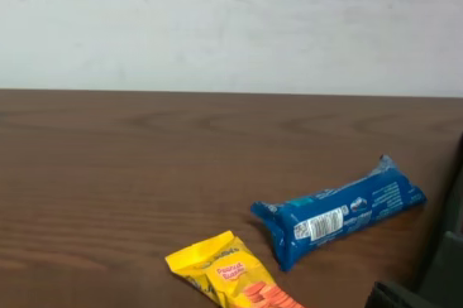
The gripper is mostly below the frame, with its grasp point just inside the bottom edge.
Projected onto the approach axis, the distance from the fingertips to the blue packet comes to 20 cm.
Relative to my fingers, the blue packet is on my right.
